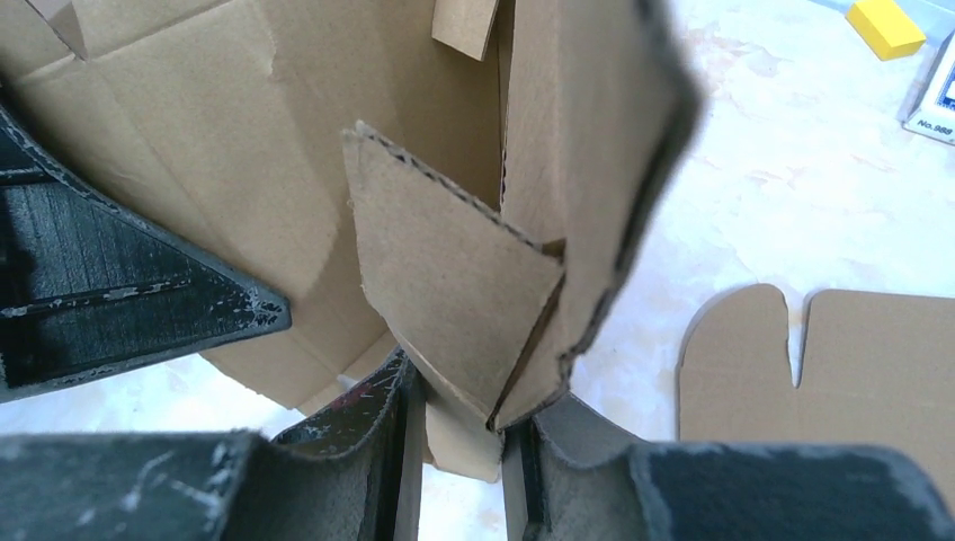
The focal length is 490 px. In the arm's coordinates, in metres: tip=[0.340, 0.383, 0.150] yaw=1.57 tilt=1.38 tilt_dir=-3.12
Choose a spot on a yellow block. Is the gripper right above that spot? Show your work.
Yellow block: pixel (900, 33)
Where the gripper would land: (464, 341)
Error right in the image ≈ 0.290 m
Error up in the image ≈ 0.257 m
Image right, in the arm's axes = (cos(yaw), sin(yaw)) = (cos(1.57), sin(1.57)) = (0.001, 1.000)
Image up, in the arm's axes = (-sin(yaw), cos(yaw)) = (-1.000, 0.001)
Move = error right × image right + error up × image up = 0.290 × (0.001, 1.000) + 0.257 × (-1.000, 0.001) = (-0.257, 0.290) m
New position = tip + move = (0.340, 0.383) + (-0.257, 0.290) = (0.083, 0.673) m
Length of the move = √((-0.257)² + 0.290²) = 0.387 m
Lined up (within 0.02 m)? 0.387 ≥ 0.02, so no
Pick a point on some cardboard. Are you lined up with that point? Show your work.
Cardboard: pixel (873, 397)
Where the gripper would land: (464, 341)
Error right in the image ≈ 0.196 m
Error up in the image ≈ 0.010 m (measured parallel to the ground, though from here the point appears below the landing spot)
Image right, in the arm's axes = (cos(yaw), sin(yaw)) = (cos(1.57), sin(1.57)) = (0.001, 1.000)
Image up, in the arm's axes = (-sin(yaw), cos(yaw)) = (-1.000, 0.001)
Move = error right × image right + error up × image up = 0.196 × (0.001, 1.000) + 0.010 × (-1.000, 0.001) = (-0.010, 0.196) m
New position = tip + move = (0.340, 0.383) + (-0.010, 0.196) = (0.330, 0.579) m
Length of the move = √((-0.010)² + 0.196²) = 0.196 m
Lined up (within 0.02 m)? 0.196 ≥ 0.02, so no
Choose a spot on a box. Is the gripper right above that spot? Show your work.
Box: pixel (194, 98)
Where the gripper would land: (464, 341)
Error right in the image ≈ -0.076 m
Error up in the image ≈ 0.061 m
Image right, in the arm's axes = (cos(yaw), sin(yaw)) = (cos(1.57), sin(1.57)) = (0.001, 1.000)
Image up, in the arm's axes = (-sin(yaw), cos(yaw)) = (-1.000, 0.001)
Move = error right × image right + error up × image up = -0.076 × (0.001, 1.000) + 0.061 × (-1.000, 0.001) = (-0.061, -0.076) m
New position = tip + move = (0.340, 0.383) + (-0.061, -0.076) = (0.279, 0.307) m
Length of the move = √((-0.061)² + (-0.076)²) = 0.097 m
Lined up (within 0.02 m)? 0.097 ≥ 0.02, so no
